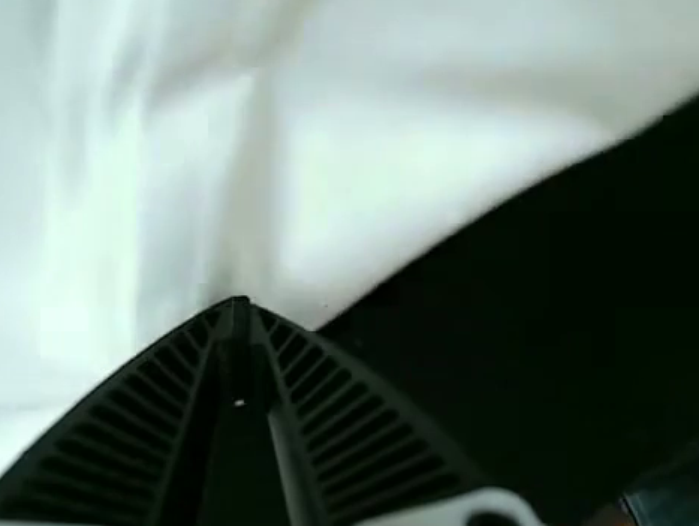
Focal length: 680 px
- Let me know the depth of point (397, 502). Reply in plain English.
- Around 8.7 centimeters.
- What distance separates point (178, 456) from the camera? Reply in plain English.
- It's roughly 9.4 centimeters from the lens.
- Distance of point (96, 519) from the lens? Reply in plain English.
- That's 8.1 centimeters.
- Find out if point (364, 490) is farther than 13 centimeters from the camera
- No.
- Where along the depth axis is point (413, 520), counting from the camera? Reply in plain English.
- It's about 8.0 centimeters away.
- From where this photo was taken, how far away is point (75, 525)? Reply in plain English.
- Approximately 8.0 centimeters.
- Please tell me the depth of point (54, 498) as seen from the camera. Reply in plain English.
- The depth is 8.3 centimeters.
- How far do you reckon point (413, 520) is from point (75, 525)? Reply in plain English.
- roughly 3.9 centimeters
